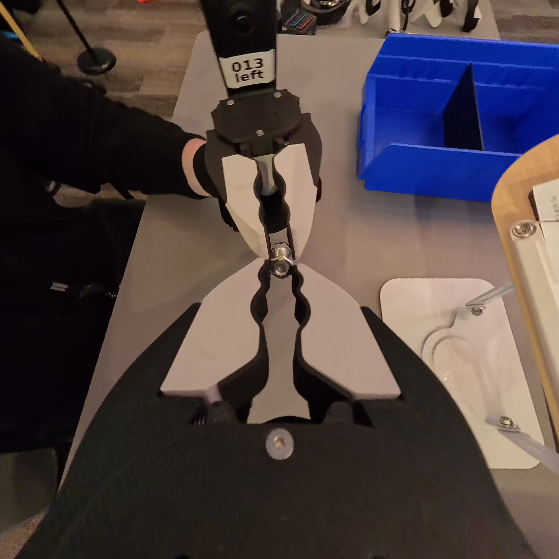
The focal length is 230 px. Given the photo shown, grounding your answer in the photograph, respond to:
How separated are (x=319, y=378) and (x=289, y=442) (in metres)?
0.020

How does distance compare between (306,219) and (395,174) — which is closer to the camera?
(306,219)

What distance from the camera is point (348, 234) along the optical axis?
364 millimetres

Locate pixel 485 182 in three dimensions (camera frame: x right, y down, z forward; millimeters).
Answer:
(292, -137, 333)

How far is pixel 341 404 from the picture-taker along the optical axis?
0.061m

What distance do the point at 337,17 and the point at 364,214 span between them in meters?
0.645

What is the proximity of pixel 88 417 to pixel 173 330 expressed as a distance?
1.056ft

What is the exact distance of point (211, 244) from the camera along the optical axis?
361mm

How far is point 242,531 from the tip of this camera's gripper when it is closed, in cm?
11.7

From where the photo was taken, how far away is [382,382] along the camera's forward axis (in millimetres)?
67

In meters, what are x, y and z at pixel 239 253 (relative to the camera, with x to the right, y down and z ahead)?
(-0.061, -0.039, 0.355)

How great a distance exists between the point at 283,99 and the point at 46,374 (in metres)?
0.402

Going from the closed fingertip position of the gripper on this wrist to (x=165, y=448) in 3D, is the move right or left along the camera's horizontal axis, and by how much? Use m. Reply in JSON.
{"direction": "left", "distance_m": 0.025}

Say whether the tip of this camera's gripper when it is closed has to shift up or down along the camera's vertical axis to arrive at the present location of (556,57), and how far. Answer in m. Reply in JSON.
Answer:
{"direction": "up", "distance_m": 0.318}

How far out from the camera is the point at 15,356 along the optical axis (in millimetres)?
253

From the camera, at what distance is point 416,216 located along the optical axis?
372 millimetres

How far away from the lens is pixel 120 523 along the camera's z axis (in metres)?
0.040

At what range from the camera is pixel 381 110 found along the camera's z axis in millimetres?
437

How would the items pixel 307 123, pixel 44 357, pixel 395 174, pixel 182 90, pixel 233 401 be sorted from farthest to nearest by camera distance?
1. pixel 182 90
2. pixel 395 174
3. pixel 44 357
4. pixel 307 123
5. pixel 233 401

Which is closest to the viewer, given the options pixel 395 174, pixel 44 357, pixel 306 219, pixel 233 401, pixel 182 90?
pixel 233 401

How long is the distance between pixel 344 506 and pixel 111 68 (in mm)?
2426

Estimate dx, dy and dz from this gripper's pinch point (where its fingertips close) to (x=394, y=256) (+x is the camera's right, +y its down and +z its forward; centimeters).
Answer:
(17.1, -2.7, 20.7)

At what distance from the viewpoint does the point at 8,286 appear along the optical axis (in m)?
0.242

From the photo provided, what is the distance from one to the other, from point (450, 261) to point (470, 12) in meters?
0.719

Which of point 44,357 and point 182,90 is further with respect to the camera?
point 182,90

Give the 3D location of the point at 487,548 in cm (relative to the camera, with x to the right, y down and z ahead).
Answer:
(3.4, 4.4, 3.8)

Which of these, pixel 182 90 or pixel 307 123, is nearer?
pixel 307 123
